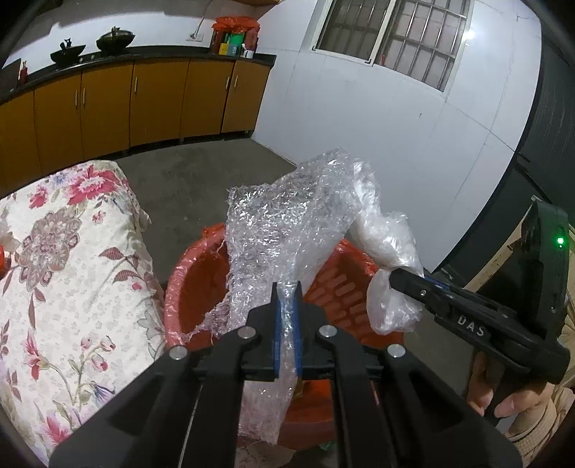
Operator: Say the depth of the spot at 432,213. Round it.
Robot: approx. 110 cm
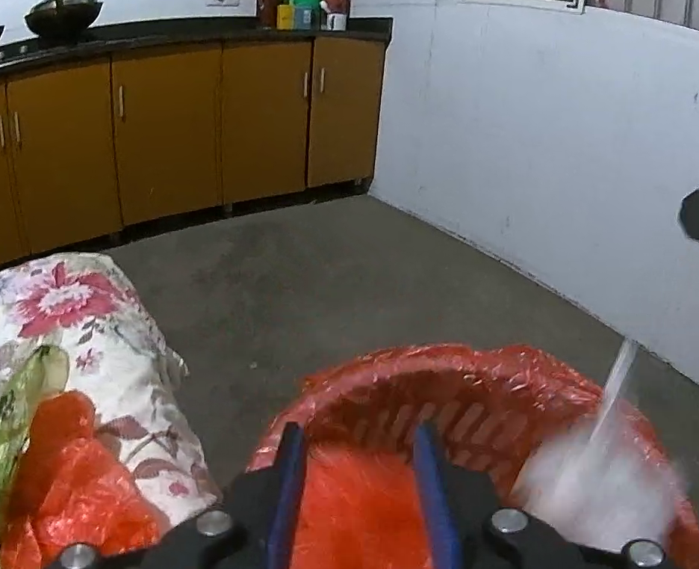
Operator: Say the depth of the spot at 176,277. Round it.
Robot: approx. 142 cm
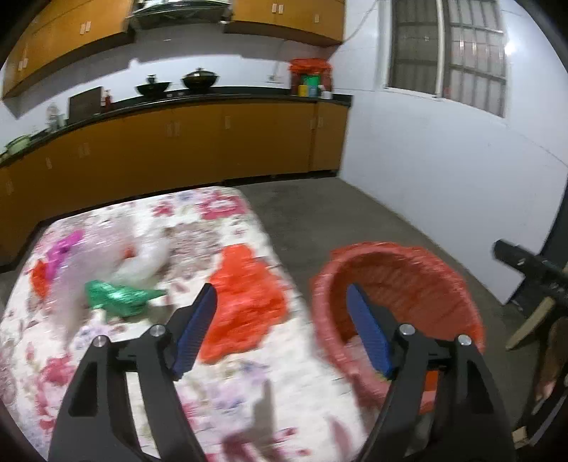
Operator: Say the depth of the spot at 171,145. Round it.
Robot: approx. 136 cm
